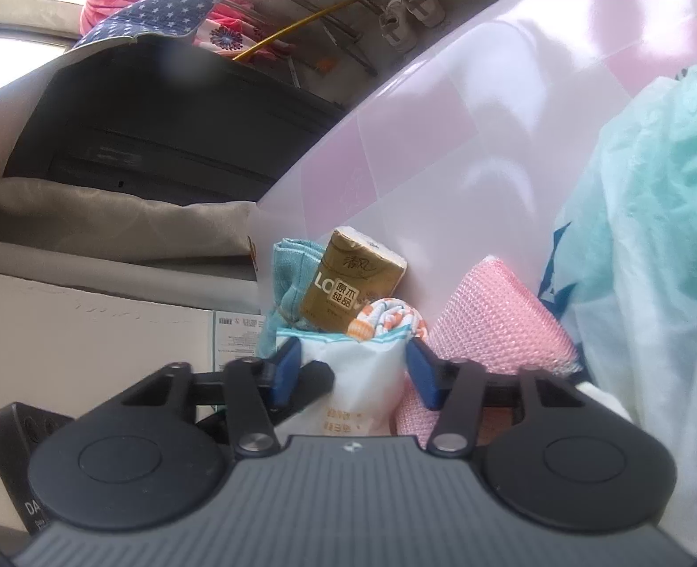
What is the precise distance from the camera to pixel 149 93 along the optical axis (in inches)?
15.40

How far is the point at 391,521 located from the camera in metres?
0.041

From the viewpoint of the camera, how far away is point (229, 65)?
1.726ft

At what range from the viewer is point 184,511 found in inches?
1.55

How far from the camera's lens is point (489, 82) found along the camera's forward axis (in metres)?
0.201

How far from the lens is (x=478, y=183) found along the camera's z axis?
0.669 ft

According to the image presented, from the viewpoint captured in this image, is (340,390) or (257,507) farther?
(340,390)

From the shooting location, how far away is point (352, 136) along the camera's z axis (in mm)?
298

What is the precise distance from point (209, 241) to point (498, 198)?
32.0 cm

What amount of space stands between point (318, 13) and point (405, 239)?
3.876 feet

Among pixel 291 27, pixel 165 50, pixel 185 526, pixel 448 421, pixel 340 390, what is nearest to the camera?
pixel 185 526

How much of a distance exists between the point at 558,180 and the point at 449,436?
0.177 meters

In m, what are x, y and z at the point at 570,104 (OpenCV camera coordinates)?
(0.146, -0.118, 0.157)

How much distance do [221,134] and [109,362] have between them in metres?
0.419

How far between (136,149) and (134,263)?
19.0cm

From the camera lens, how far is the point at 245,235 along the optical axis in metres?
0.412

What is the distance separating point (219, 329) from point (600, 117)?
0.407 metres

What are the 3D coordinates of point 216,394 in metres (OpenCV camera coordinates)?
(-0.036, 0.031, 0.083)

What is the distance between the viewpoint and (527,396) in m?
0.068

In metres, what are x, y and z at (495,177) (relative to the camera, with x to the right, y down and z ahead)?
(0.097, -0.070, 0.196)

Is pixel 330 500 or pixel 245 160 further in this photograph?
pixel 245 160

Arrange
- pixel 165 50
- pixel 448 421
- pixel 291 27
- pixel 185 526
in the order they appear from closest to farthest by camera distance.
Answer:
pixel 185 526 → pixel 448 421 → pixel 165 50 → pixel 291 27

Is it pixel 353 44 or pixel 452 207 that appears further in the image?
pixel 353 44
